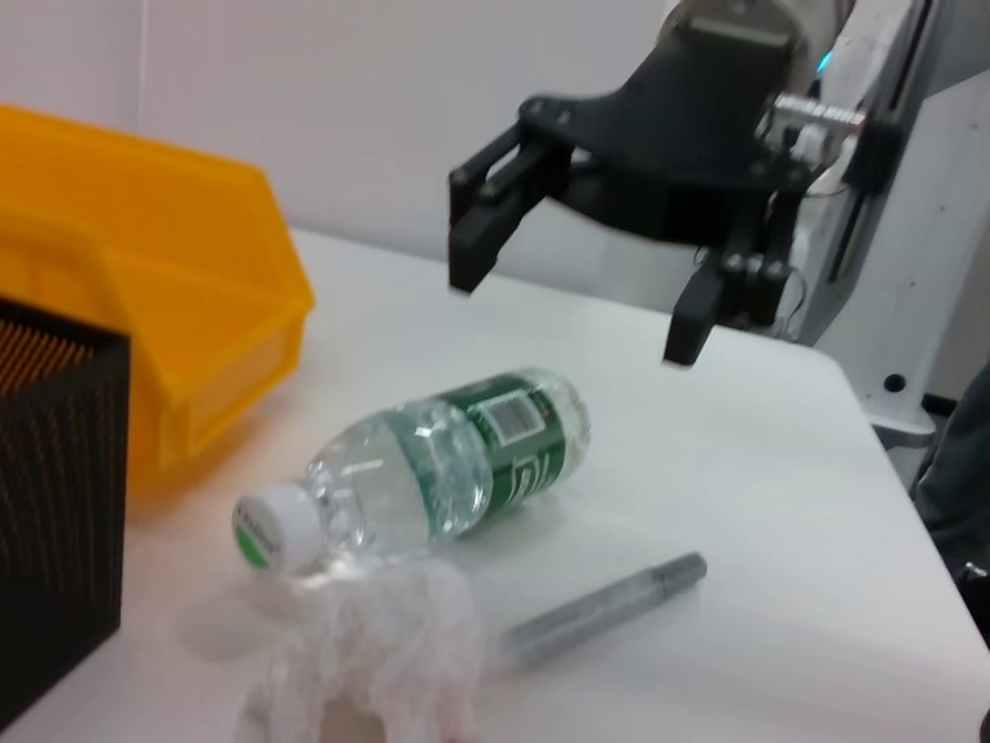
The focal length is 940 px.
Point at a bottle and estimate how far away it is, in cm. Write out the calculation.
Location: (427, 468)
Opposite edges: (390, 408), (431, 542)
Apparent size = sqrt((431 - 390)^2 + (542 - 408)^2) = 140 px
Actual size: about 5.5 cm
Depth = focal length * actual size / apparent size = 940 * 5.5 / 140 = 36.9 cm
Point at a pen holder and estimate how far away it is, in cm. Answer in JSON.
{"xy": [64, 370], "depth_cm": 24.9}
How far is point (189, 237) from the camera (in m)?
0.46
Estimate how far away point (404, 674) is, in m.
0.33
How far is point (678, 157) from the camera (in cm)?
29.5
